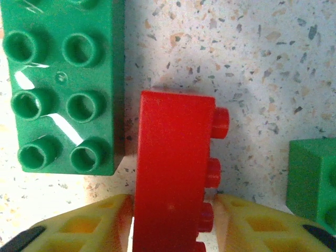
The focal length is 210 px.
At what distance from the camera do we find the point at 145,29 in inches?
3.01

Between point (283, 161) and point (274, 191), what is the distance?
0.014 meters

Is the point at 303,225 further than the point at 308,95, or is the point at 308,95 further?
the point at 308,95

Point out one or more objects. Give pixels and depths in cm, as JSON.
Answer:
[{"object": "table", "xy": [273, 58], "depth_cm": 7.9}, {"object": "green brick", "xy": [63, 84], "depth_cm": 6.2}, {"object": "red brick", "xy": [173, 168], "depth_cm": 6.2}]

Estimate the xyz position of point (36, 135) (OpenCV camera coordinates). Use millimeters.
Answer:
(-43, 2, 66)

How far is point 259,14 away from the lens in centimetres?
7.5

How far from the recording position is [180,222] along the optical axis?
0.219ft

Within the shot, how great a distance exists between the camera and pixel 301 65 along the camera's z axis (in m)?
0.080

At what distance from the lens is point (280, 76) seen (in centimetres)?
8.1

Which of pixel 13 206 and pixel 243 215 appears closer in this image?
pixel 243 215

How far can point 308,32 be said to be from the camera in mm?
77

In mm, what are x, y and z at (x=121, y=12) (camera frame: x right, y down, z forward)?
(-16, -40, 70)

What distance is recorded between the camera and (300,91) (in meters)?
0.082

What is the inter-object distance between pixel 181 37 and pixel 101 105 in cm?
4.0

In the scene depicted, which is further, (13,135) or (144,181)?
(13,135)

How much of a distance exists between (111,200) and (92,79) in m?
0.048

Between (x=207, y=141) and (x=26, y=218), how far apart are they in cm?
9.3

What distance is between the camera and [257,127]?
0.279 feet
